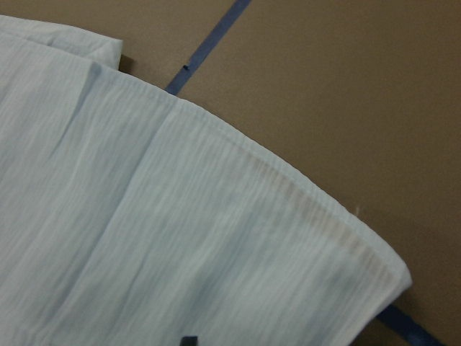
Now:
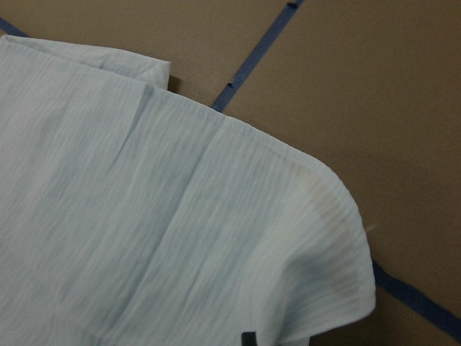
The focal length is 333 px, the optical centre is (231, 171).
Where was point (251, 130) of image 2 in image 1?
[204, 114]
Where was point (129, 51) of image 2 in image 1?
[80, 28]
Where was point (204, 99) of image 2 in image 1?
[159, 82]
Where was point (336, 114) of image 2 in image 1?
[292, 101]
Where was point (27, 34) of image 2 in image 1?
out of view
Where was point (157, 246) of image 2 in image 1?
[100, 235]
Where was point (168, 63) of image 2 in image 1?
[120, 41]
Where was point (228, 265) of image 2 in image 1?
[175, 255]
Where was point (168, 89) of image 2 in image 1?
[119, 69]
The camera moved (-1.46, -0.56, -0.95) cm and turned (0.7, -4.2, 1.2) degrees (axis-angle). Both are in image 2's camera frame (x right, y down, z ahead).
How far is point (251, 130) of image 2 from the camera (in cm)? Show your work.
In image 1: (204, 114)
Lens distortion: small
Corrected for the turn = (204, 114) rotated by (-0.7, 4.2, -1.2) degrees = (227, 119)
Disparity in x = 227 - 251 = -24 px
Pixels from centre = 227 - 231 = -4 px
Depth = (focal length * move right - pixels from centre * move ahead) / disparity = (333 * (-1.46) - (-4) * (-0.95)) / (-24) = (-486.18 - 3.8) / (-24) = -489.98 / (-24) = 20.4 cm
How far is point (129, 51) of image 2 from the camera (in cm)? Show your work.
In image 1: (80, 28)
Lens distortion: small
Corrected for the turn = (80, 28) rotated by (-0.7, 4.2, -1.2) degrees = (106, 40)
Disparity in x = 106 - 129 = -23 px
Pixels from centre = 106 - 231 = -125 px
Depth = (focal length * move right - pixels from centre * move ahead) / disparity = (333 * (-1.46) - (-125) * (-0.95)) / (-23) = (-486.18 - 118.75) / (-23) = -604.93 / (-23) = 26.3 cm
